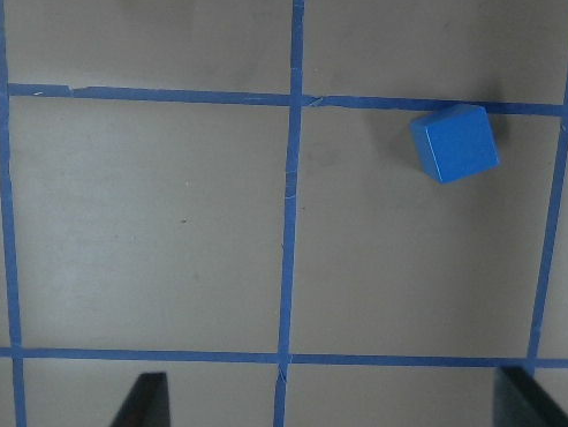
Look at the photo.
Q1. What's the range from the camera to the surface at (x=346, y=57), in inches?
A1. The depth is 17.5 in.

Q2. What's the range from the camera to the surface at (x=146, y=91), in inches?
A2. The depth is 17.6 in.

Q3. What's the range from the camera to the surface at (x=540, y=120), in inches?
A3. The depth is 18.2 in.

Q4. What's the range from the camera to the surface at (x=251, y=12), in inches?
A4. The depth is 17.1 in.

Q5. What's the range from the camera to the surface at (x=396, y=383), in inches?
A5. The depth is 20.4 in.

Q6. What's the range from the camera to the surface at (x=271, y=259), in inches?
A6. The depth is 19.2 in.

